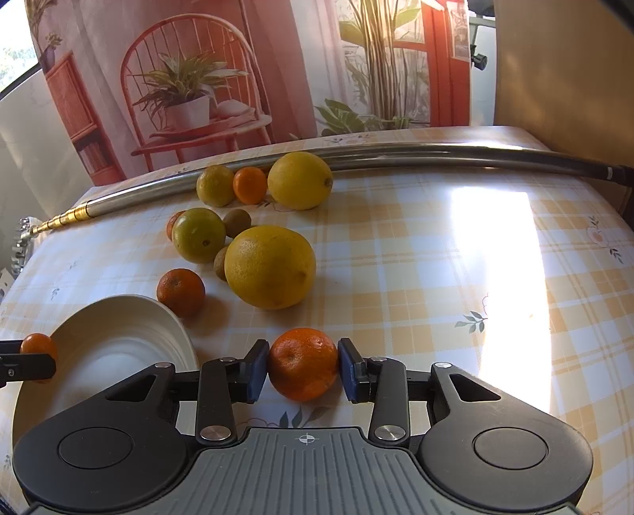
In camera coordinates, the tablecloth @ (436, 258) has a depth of 239 millimetres.
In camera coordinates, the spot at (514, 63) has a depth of 386 millimetres.
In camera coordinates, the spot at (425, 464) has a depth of 46 millimetres.
